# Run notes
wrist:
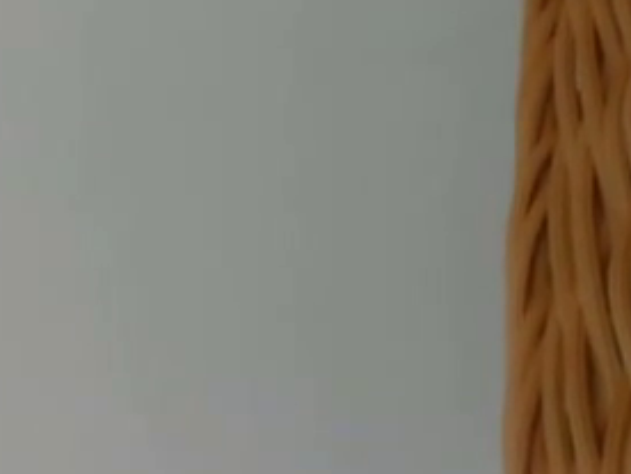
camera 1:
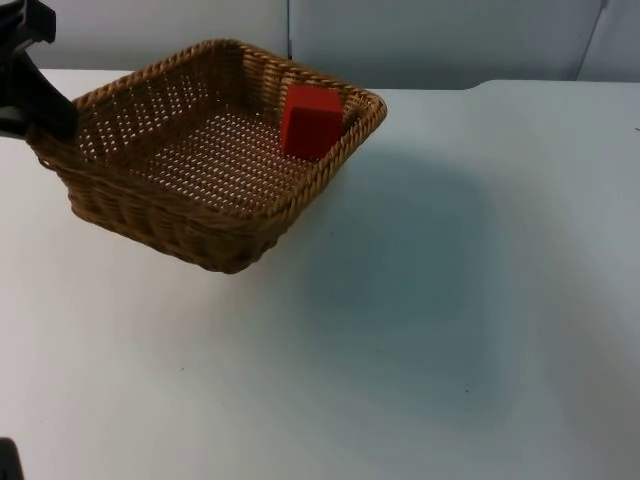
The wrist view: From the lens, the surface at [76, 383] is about 25.6 cm away.
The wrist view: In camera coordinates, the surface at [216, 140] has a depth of 28.0 cm.
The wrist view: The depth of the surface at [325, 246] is 28.8 cm.
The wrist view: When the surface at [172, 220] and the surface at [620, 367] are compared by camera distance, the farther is the surface at [172, 220].
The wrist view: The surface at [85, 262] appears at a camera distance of 26.1 cm.
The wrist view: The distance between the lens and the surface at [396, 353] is 29.1 cm.
